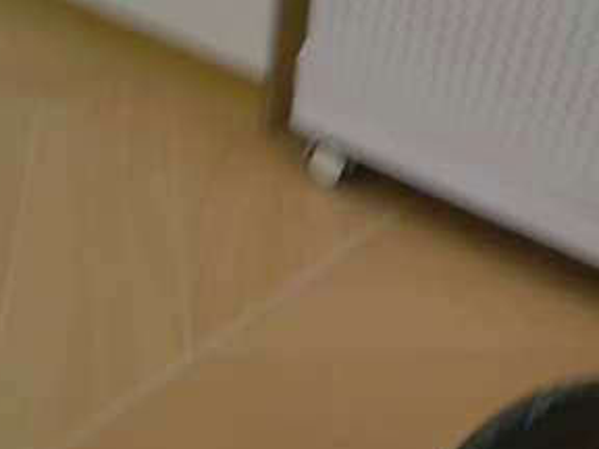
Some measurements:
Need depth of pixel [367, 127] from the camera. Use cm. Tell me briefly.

Approximately 86.8 centimetres.

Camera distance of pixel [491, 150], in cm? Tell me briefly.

Maybe 78.6 centimetres.

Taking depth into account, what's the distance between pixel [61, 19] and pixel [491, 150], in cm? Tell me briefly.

Roughly 67.0 centimetres.

